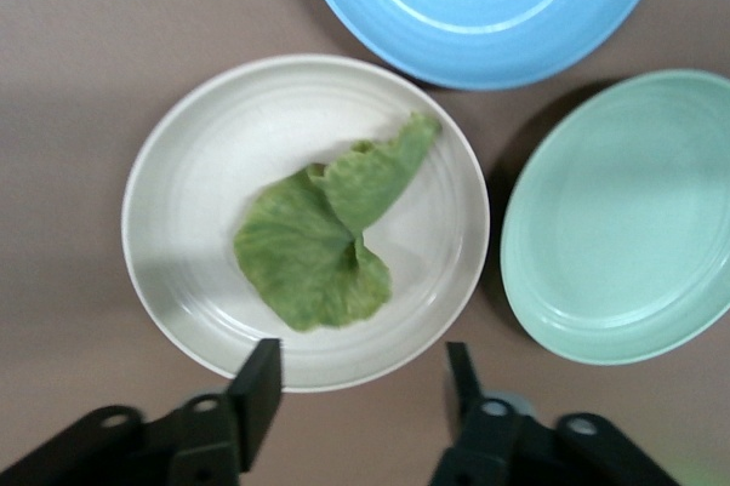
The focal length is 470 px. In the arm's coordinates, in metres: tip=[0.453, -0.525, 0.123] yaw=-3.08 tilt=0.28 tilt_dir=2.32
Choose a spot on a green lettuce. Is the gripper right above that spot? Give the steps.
Green lettuce: at (328, 239)
Spot straight below the gripper: (337, 250)
Offset right in the image ≈ -0.005 m
Offset up in the image ≈ 0.008 m
Image right, in the arm's axes = (cos(yaw), sin(yaw)) = (cos(-3.08), sin(-3.08)) = (-0.998, -0.062)
Image up, in the arm's axes = (-sin(yaw), cos(yaw)) = (0.062, -0.998)
Move = offset right × image right + offset up × image up = -0.005 × (-0.998, -0.062) + 0.008 × (0.062, -0.998) = (0.005, -0.008) m
Goal = tip + move = (0.453, -0.525) + (0.005, -0.008) = (0.458, -0.533) m
Length of the move = √(0.005² + (-0.008)²) = 0.009 m
Lined up (within 0.02 m)? 0.009 < 0.02, so yes
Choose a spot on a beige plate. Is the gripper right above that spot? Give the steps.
Beige plate: at (207, 182)
Spot straight below the gripper: (337, 250)
Offset right in the image ≈ -0.067 m
Offset up in the image ≈ 0.044 m
Image right, in the arm's axes = (cos(yaw), sin(yaw)) = (cos(-3.08), sin(-3.08)) = (-0.998, -0.062)
Image up, in the arm's axes = (-sin(yaw), cos(yaw)) = (0.062, -0.998)
Move = offset right × image right + offset up × image up = -0.067 × (-0.998, -0.062) + 0.044 × (0.062, -0.998) = (0.070, -0.040) m
Goal = tip + move = (0.453, -0.525) + (0.070, -0.040) = (0.523, -0.565) m
Length of the move = √(0.070² + (-0.040)²) = 0.081 m
Lined up (within 0.02 m)? 0.081 ≥ 0.02, so no
